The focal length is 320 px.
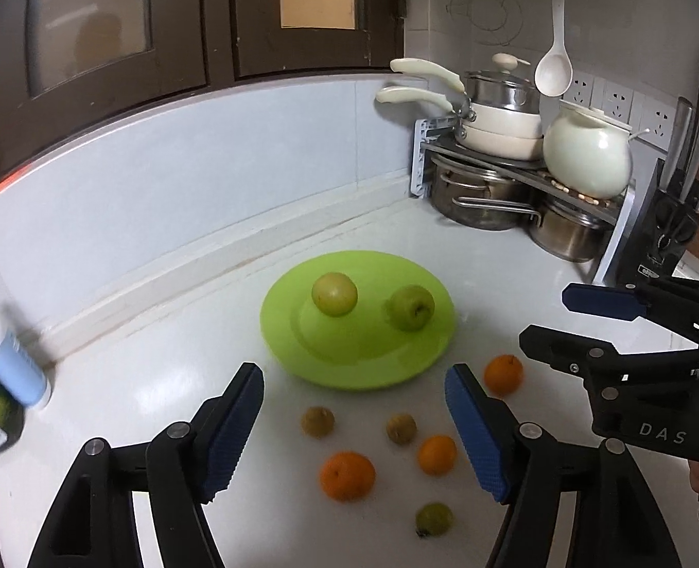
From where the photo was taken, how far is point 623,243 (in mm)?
364

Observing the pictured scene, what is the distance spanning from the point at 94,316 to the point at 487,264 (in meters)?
0.58

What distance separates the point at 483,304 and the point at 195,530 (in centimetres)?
40.0

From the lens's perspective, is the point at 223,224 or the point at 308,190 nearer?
the point at 223,224

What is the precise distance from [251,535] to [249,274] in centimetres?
34.6

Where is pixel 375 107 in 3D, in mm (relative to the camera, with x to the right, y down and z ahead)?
(44, -307, 487)

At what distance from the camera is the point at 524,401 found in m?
0.27

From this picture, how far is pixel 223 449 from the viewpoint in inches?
2.96

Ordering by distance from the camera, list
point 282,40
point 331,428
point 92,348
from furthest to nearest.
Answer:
point 282,40, point 92,348, point 331,428

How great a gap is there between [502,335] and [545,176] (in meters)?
0.28

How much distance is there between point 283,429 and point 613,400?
0.26 meters

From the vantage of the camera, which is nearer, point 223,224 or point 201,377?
point 201,377

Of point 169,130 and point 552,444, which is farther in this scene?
point 169,130

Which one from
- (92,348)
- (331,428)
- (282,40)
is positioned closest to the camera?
(331,428)

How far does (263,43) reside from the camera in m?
0.37

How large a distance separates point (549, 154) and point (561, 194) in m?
0.07

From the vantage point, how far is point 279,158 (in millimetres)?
433

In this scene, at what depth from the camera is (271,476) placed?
228mm

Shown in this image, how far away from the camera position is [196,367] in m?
0.32

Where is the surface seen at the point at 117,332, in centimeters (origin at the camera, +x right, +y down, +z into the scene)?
(-32.6, 6.8, 35.4)

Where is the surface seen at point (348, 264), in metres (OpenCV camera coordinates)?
(-0.002, -0.027, 0.434)

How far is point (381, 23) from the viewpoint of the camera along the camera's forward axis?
0.46m

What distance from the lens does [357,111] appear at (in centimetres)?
47.1
